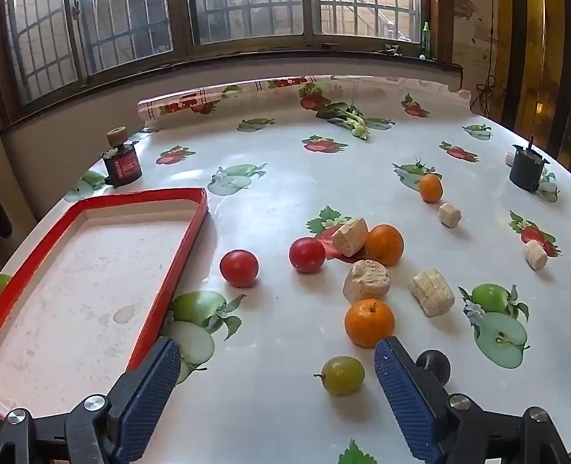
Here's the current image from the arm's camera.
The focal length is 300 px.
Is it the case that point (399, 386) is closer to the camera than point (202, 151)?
yes

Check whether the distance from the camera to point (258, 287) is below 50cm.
yes

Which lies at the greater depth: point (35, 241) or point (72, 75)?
Point (72, 75) is farther.

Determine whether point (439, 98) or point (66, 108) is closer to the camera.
Point (439, 98) is closer.

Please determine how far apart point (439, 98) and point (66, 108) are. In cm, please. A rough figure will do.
Roughly 182cm.

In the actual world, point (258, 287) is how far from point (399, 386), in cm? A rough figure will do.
roughly 18cm

